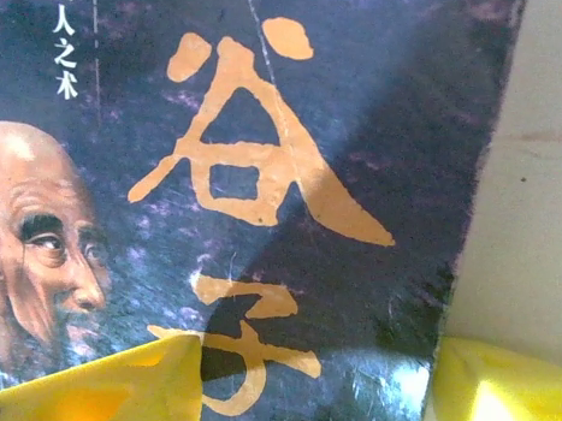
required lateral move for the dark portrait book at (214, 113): left
